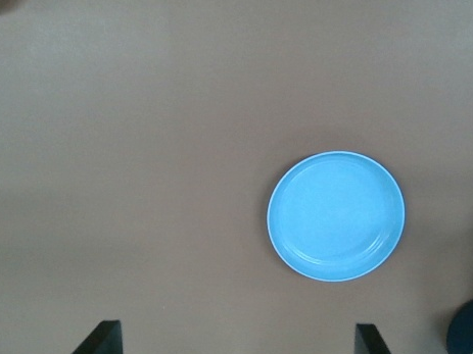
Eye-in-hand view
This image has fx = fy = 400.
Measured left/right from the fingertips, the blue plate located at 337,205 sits 11.7 centimetres to the right.
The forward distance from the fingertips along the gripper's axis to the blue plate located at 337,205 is 42.1 centimetres.
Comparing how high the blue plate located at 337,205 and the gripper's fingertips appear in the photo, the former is higher.
